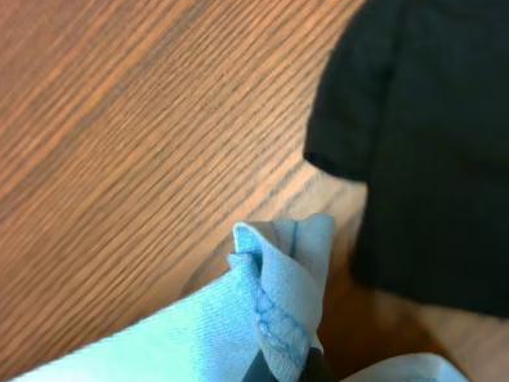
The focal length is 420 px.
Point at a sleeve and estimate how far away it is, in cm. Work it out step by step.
Position in the image: (348, 107)
Opposite edges: (325, 70), (389, 86)
Apparent size = sqrt((389 - 325)^2 + (86 - 70)^2) = 66 px
Physical size ≈ 2.4 cm
Depth = focal length * physical size / apparent size = 420 * 2.4 / 66 = 15.3 cm
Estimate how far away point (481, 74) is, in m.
0.15
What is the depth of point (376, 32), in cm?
15.1
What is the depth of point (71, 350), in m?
0.20
